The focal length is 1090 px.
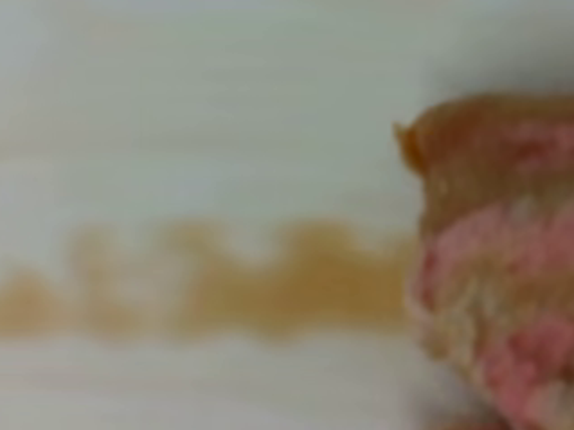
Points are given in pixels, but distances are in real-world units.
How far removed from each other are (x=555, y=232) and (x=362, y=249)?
38 millimetres

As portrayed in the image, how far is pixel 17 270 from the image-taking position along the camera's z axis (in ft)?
0.478

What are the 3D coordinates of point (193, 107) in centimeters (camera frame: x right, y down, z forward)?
(-1.2, -1.4, 13.8)

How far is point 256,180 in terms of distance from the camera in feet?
0.450

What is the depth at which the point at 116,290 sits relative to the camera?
0.468 feet

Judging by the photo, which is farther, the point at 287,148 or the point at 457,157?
the point at 287,148

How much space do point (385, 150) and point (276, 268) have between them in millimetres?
20

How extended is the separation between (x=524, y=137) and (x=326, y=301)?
40 mm

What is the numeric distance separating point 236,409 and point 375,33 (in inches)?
1.99

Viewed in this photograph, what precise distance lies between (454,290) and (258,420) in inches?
1.71

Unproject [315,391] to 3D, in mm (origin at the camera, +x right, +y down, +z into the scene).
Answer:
(4, 22, 138)

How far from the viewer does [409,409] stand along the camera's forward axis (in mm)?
135

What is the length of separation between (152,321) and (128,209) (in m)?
0.015

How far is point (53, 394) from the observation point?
14.6 cm

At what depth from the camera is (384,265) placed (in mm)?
135

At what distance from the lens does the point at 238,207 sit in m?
0.138

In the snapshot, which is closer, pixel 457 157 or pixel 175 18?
pixel 457 157

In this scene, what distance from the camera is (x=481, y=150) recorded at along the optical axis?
4.25 inches

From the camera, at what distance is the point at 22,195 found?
14.4cm

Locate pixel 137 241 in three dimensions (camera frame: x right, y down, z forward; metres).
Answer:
(-0.019, 0.003, 0.141)

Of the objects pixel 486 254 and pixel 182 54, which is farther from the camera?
pixel 182 54
